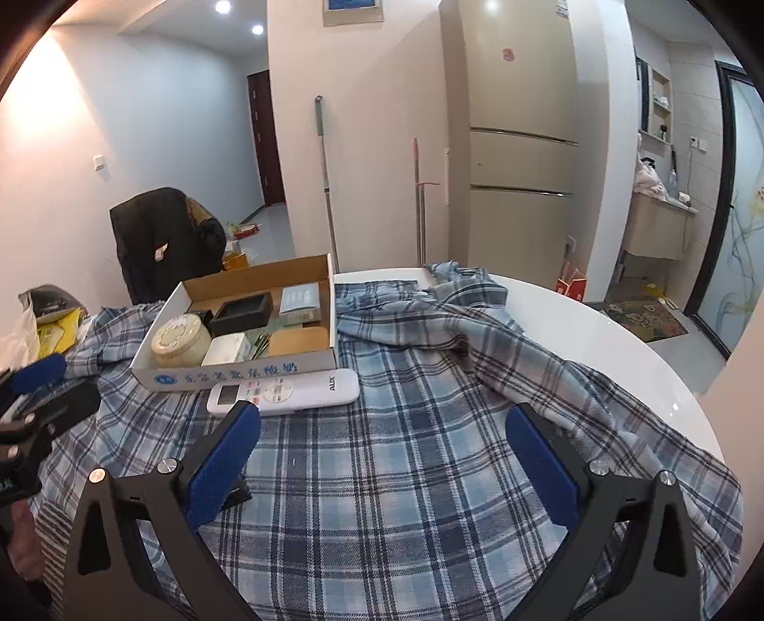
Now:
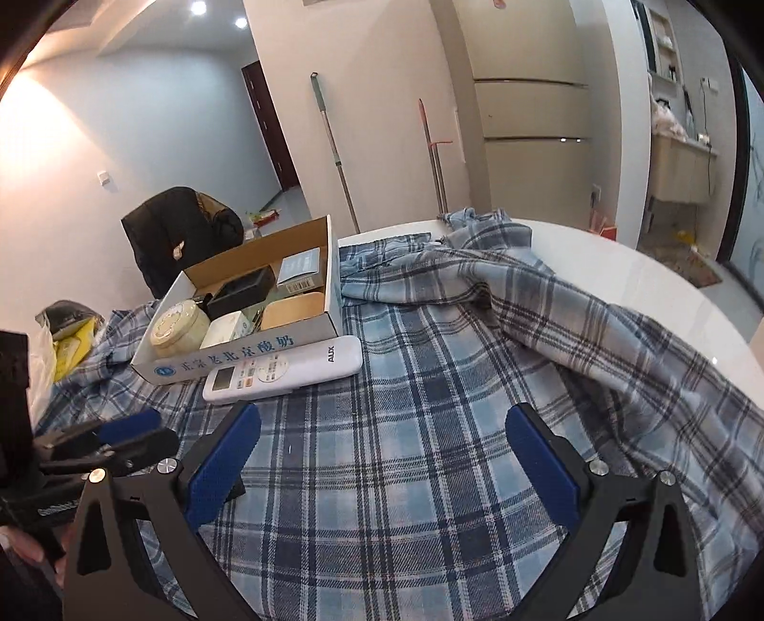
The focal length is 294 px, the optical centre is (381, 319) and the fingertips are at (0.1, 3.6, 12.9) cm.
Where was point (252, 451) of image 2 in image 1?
[253, 455]
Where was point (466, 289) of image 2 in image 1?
[449, 339]
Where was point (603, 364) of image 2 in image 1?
[556, 408]
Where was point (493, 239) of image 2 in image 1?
[474, 296]
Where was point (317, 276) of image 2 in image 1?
[317, 311]
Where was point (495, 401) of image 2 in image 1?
[468, 432]
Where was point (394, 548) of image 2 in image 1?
[388, 544]
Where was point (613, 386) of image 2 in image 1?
[563, 424]
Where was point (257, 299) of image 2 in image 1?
[259, 324]
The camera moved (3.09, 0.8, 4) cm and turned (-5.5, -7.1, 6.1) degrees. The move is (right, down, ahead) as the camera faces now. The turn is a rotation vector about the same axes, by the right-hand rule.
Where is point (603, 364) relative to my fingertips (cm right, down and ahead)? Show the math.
Same point in image 1: (556, 408)
Lens distortion: too large to triangulate
Depth ≈ 13.5 cm
Right of the camera ≈ 13.1 cm
Down from the camera ≈ 2.7 cm
From the fingertips = (right, down, depth) − fingertips = (13.1, 2.7, 13.5) − (0.1, 3.6, 12.9) = (13.0, -0.9, 0.6) cm
Would closing now pinch that exact spot? no
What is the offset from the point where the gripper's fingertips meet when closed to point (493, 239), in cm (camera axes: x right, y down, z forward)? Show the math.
Same point in image 1: (474, 296)
Lens distortion: too large to triangulate
Depth ≈ 26.1 cm
Right of the camera ≈ 10.8 cm
Down from the camera ≈ -7.6 cm
From the fingertips = (right, down, depth) − fingertips = (10.8, -7.6, 26.1) − (0.1, 3.6, 12.9) = (10.7, -11.2, 13.2) cm
Would closing now pinch that exact spot? no
